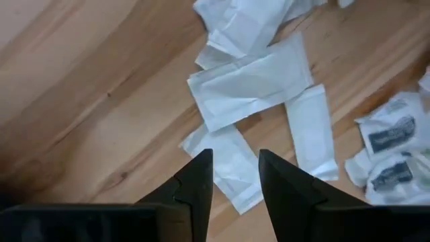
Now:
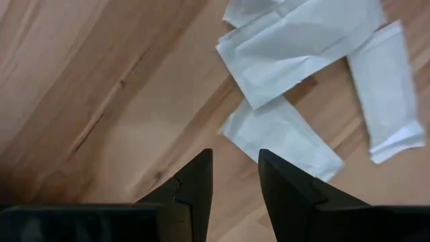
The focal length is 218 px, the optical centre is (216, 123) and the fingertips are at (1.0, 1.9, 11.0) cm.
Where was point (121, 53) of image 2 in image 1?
[113, 72]
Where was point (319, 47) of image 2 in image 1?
[263, 93]
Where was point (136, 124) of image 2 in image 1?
[113, 129]
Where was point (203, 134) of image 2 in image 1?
[167, 146]
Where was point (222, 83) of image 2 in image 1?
[187, 108]
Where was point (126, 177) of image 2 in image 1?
[94, 173]
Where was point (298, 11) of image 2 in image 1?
[250, 66]
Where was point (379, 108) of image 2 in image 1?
[306, 146]
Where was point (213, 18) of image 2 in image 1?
[187, 60]
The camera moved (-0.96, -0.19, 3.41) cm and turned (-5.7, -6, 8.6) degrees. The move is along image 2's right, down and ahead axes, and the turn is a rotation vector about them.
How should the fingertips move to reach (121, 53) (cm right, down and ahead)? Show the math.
In image 1: (113, 72)
Lens distortion: small
With the camera's turn undone = (113, 72) rotated by (5.7, 6, -8.6) degrees = (130, 66)
Shift in y = 66 - 53 = 13 px
Pixels from centre = 66 - 123 = -57 px
Depth = (focal length * move down - pixels from centre * move ahead) / shift = (218 * (-0.19) - (-57) * 3.41) / 13 = (-41.42 - (-194.37)) / 13 = 152.95 / 13 = 11.8 cm
Right of the camera = (x - centre x) * depth / focal length = (121 - 216) * 11.8 / 218 = -5.1 cm
Down from the camera = (y - centre y) * depth / focal length = (53 - 123) * 11.8 / 218 = -3.8 cm
From the fingertips = (right, down, depth) - fingertips = (-5.1, -3.8, 11.8) - (1.0, 1.9, 11.0) = (-6.1, -5.7, 0.8) cm
Is that point where the fingertips would close? no
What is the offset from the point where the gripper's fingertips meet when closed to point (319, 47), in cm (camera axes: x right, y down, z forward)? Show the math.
In image 1: (263, 93)
Lens distortion: small
With the camera's turn undone = (263, 93) rotated by (5.7, 6, -8.6) degrees = (282, 61)
Shift in x = 282 - 319 = -37 px
Pixels from centre = 282 - 216 = 66 px
Depth = (focal length * move right - pixels from centre * move ahead) / shift = (218 * (-0.96) - 66 * 3.41) / (-37) = (-209.28 - 225.06) / (-37) = -434.34 / (-37) = 11.7 cm
Right of the camera = (x - centre x) * depth / focal length = (319 - 216) * 11.7 / 218 = 5.5 cm
Down from the camera = (y - centre y) * depth / focal length = (47 - 123) * 11.7 / 218 = -4.1 cm
From the fingertips = (right, down, depth) - fingertips = (5.5, -4.1, 11.7) - (1.0, 1.9, 11.0) = (4.5, -6.0, 0.7) cm
Is that point where the fingertips would close? no
